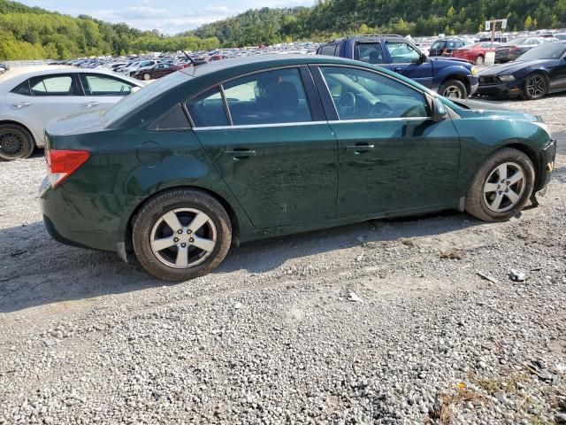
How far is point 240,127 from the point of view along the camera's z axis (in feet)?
12.0

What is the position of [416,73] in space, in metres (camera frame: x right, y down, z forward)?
(3.11, -3.23, 11.12)

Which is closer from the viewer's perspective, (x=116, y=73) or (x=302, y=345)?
(x=302, y=345)

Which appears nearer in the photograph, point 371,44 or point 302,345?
point 302,345

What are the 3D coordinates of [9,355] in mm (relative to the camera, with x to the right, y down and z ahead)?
(-1684, 878, 2926)

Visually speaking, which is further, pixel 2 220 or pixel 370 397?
pixel 2 220

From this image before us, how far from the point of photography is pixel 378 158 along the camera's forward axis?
4.00 m

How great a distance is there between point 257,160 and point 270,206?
39 centimetres

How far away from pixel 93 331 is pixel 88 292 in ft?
1.93

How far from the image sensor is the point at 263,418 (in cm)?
234

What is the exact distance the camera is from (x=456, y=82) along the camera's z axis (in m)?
11.6

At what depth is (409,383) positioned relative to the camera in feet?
8.28

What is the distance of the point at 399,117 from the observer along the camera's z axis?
4.13m

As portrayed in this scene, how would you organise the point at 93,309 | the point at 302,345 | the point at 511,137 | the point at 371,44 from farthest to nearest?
1. the point at 371,44
2. the point at 511,137
3. the point at 93,309
4. the point at 302,345

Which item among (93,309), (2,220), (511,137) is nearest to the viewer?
(93,309)

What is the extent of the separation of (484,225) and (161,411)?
3448mm

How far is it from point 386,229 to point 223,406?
2625mm

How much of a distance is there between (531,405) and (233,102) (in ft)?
9.16

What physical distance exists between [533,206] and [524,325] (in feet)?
7.92

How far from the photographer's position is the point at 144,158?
11.3ft

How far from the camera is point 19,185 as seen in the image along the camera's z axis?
6.61m

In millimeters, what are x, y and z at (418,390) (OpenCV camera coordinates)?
(706, 922, 2473)

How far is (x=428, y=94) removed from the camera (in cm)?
421
